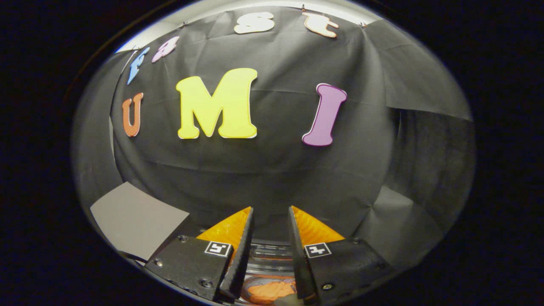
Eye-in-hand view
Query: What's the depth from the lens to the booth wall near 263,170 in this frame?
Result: around 55.9 centimeters
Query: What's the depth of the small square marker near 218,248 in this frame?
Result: around 5.6 centimeters
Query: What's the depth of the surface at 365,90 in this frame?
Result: around 41.5 centimeters
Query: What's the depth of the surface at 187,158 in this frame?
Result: around 54.4 centimeters
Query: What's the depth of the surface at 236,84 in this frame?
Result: around 43.3 centimeters
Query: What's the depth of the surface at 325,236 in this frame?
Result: around 8.0 centimeters
